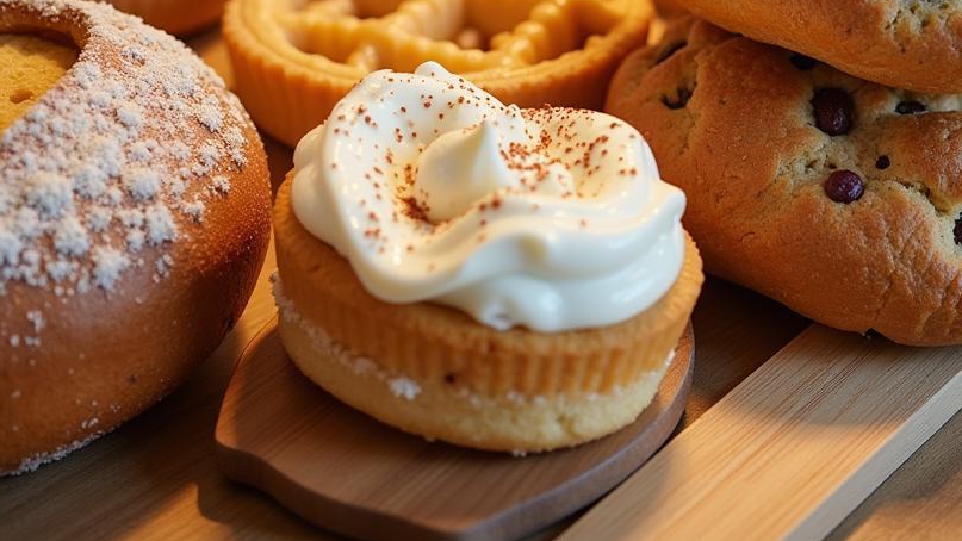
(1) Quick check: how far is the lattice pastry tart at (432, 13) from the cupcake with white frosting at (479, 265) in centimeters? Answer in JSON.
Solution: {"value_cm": 13.5}
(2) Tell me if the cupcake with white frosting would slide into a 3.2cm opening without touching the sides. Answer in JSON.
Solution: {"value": false}
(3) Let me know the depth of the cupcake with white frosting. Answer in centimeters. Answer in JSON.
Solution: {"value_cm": 44.0}
